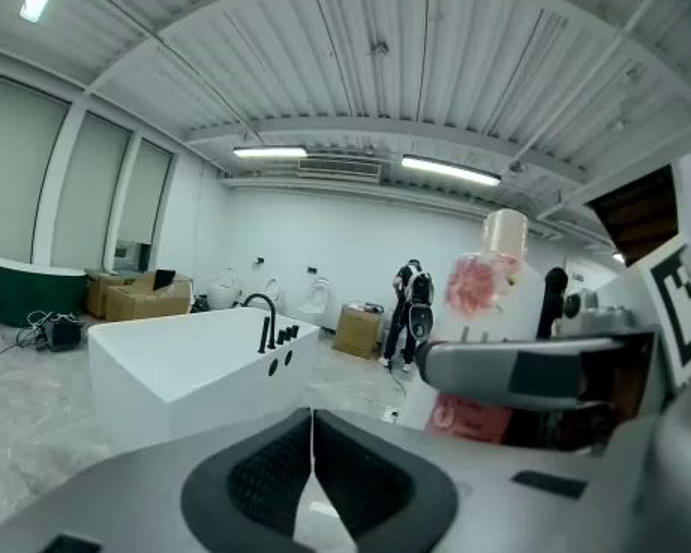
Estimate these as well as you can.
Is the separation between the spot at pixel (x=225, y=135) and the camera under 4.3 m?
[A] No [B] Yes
[B]
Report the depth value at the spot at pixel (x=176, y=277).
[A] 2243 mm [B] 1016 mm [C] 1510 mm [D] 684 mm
[A]
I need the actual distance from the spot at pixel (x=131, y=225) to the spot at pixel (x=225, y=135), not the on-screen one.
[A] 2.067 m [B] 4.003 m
[A]
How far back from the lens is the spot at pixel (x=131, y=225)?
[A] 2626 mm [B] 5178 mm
[A]
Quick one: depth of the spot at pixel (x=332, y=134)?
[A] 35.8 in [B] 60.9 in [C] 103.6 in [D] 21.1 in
[C]
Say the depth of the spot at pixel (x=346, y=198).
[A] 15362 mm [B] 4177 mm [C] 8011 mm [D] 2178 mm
[B]
